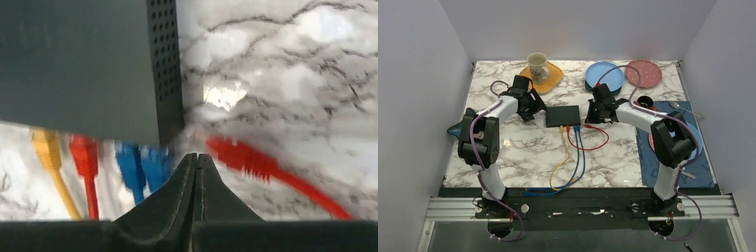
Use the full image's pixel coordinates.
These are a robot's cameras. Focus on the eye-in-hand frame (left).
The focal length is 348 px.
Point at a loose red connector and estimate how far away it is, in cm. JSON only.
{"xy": [236, 157], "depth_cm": 16.4}
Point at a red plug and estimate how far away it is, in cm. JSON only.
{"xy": [84, 155], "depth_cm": 19.1}
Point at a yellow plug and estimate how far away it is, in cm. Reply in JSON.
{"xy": [46, 143], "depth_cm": 20.0}
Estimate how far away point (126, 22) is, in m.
0.139
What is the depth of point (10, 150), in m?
0.243
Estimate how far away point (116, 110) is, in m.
0.159
